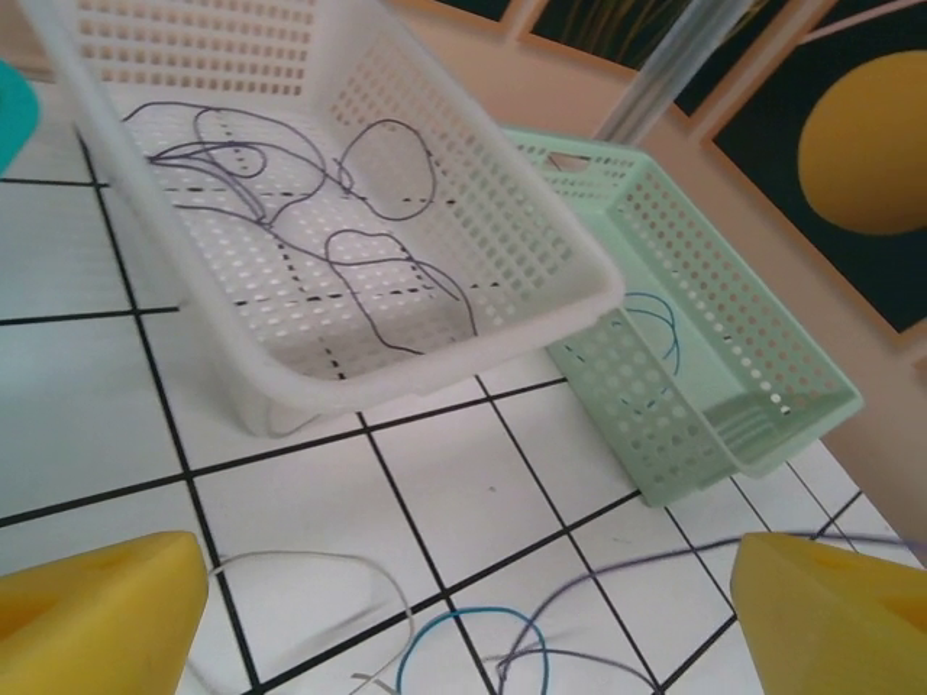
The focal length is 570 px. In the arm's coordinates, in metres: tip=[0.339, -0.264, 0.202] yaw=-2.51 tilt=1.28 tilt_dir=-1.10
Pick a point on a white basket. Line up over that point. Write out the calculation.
White basket: pixel (435, 362)
Where the gripper would land: below the picture
Offset right in the picture ~ 0.030 m
Offset up in the picture ~ 0.126 m
Picture right, in the arm's axes = (cos(yaw), sin(yaw)) = (cos(-2.51), sin(-2.51)) = (-0.807, -0.590)
Picture up, in the arm's axes = (-sin(yaw), cos(yaw)) = (0.590, -0.807)
Move = offset right * picture right + offset up * picture up = 0.030 * (-0.807, -0.590) + 0.126 * (0.590, -0.807) = (0.050, -0.119) m
Target = tip + move = (0.339, -0.264) + (0.050, -0.119) = (0.389, -0.383) m
Length of the move = sqrt(0.050**2 + (-0.119)**2) = 0.129 m
Already lined up (within 0.02 m)? 0.129 >= 0.02, so no
